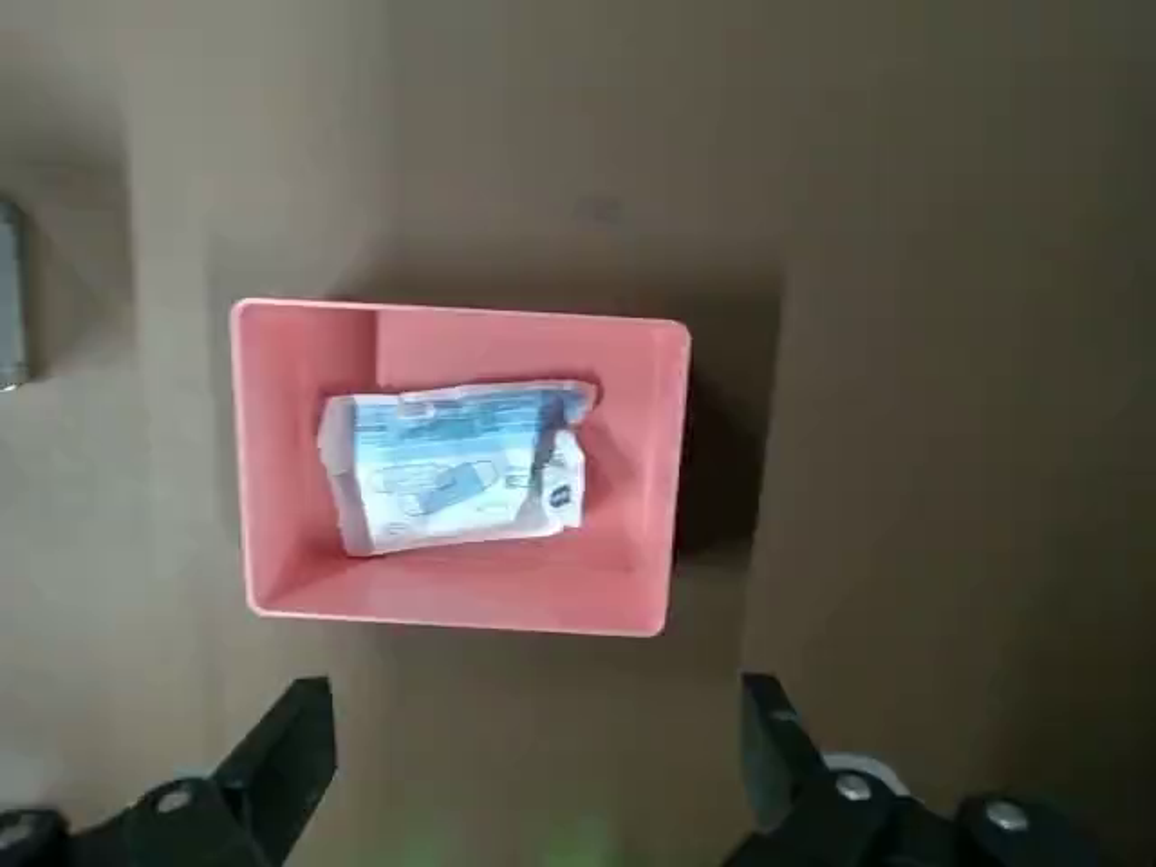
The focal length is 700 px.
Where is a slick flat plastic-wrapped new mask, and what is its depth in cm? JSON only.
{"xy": [463, 465], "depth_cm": 50.7}
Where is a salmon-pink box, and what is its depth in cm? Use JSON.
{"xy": [651, 468], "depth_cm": 52.8}
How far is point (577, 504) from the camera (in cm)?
52.7
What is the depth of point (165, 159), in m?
0.480
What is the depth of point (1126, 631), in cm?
55.8
